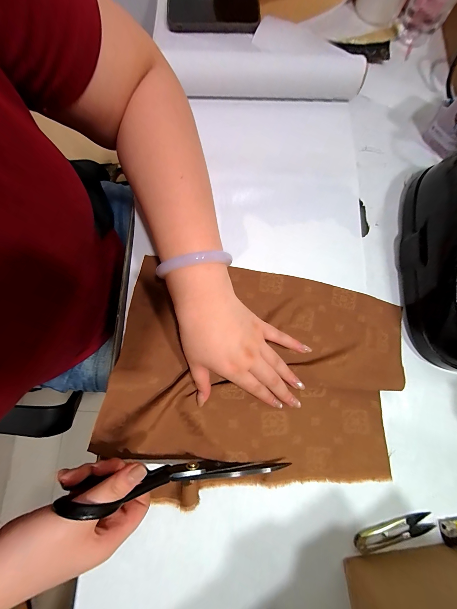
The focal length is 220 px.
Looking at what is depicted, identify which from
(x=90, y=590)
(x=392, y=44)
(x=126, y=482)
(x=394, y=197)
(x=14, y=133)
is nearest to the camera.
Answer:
(x=14, y=133)

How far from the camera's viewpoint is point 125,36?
20.0cm

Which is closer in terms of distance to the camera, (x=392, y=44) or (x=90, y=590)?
(x=90, y=590)

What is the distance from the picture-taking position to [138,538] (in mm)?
261

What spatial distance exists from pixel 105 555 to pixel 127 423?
0.110 metres

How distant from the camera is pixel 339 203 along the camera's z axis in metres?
0.351

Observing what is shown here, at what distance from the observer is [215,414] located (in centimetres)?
28.7

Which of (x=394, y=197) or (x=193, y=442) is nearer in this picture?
(x=193, y=442)

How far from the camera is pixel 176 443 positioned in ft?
0.919

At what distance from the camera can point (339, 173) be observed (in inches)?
14.11

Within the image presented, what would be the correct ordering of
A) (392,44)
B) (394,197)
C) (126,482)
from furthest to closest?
1. (392,44)
2. (394,197)
3. (126,482)

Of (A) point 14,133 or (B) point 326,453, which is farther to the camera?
(B) point 326,453

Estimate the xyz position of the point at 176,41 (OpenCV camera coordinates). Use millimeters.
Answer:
(-95, -483, 406)

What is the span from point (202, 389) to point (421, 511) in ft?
1.012

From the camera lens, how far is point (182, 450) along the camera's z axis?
0.279 metres

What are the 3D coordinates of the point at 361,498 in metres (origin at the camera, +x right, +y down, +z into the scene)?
(0.166, 0.242, 0.277)

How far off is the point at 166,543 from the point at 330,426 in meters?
0.242

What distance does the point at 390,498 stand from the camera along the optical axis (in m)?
0.275

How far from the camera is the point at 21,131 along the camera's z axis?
6.35 inches

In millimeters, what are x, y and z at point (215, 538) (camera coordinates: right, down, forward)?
(-16, 279, 264)

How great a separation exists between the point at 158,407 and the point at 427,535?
0.360 metres

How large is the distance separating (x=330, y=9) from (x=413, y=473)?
32.75 inches
